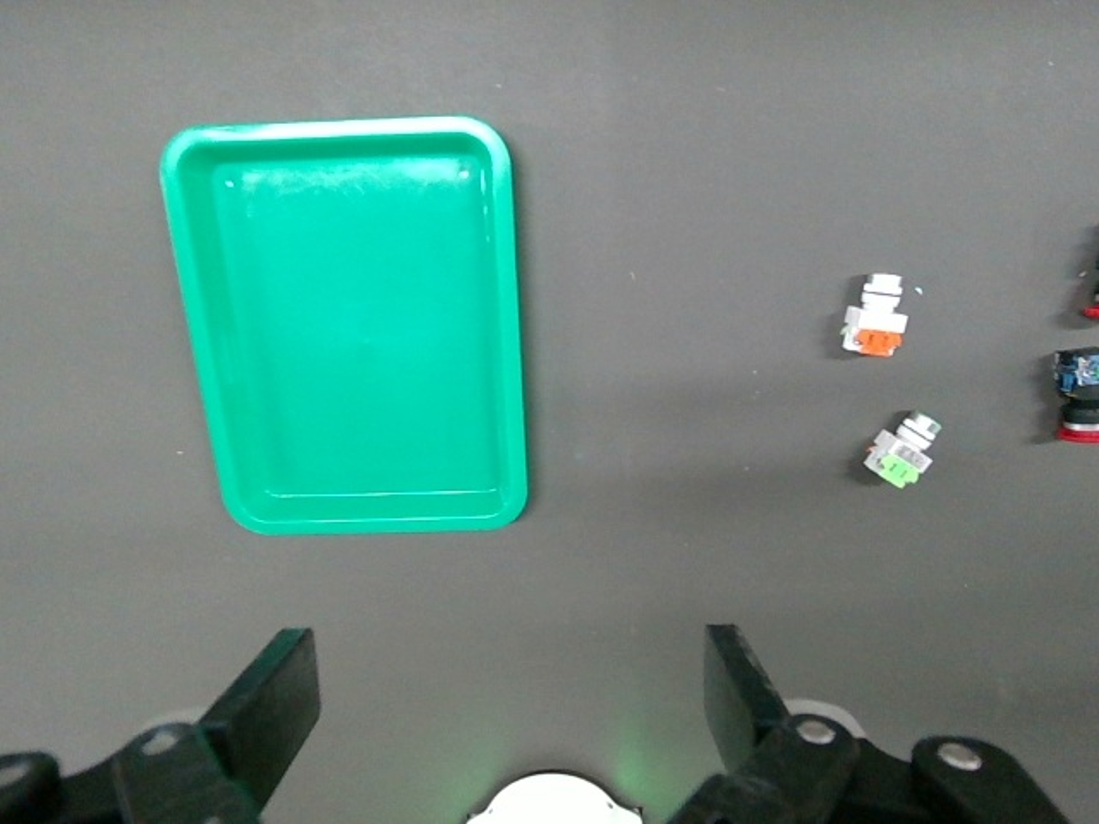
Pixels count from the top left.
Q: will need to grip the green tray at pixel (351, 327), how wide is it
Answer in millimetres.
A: Somewhere near 266 millimetres.
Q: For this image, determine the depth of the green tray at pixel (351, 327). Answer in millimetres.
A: Approximately 553 millimetres.
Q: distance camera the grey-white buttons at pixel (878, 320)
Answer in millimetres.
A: It's 521 millimetres away.
